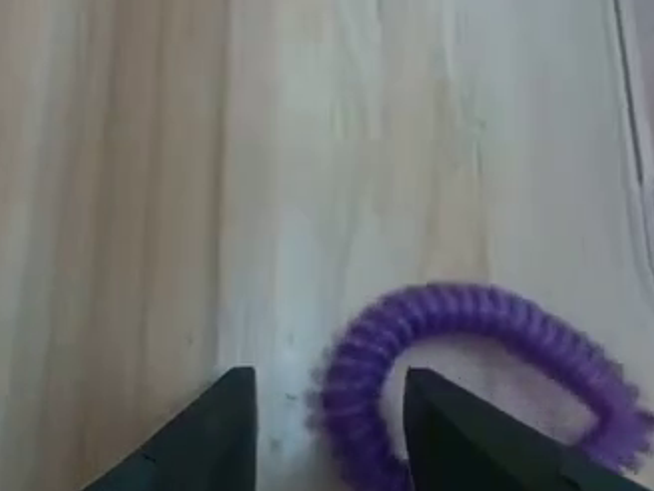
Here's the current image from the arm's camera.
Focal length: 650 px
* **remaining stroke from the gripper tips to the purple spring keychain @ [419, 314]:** 7 millimeters
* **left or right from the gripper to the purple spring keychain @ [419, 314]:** right
